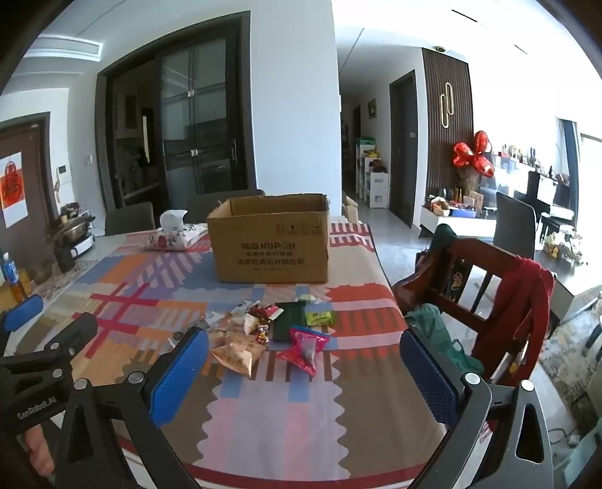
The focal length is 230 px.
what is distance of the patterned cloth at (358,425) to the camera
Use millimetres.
205mm
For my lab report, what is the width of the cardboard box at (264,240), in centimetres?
22.8cm
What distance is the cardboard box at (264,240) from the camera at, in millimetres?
423mm
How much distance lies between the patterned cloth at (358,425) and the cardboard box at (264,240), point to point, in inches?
13.3in
